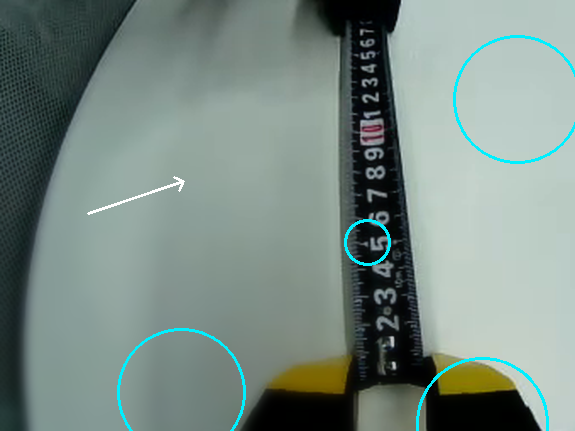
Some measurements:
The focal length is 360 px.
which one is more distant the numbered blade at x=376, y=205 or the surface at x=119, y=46 surface at x=119, y=46
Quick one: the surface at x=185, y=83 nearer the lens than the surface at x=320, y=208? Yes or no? No
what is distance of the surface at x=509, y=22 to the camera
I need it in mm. 168
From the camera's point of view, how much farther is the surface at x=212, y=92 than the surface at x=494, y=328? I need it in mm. 80
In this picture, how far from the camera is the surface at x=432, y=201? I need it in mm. 142
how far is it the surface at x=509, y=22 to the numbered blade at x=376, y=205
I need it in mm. 157
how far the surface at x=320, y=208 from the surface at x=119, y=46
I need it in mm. 228
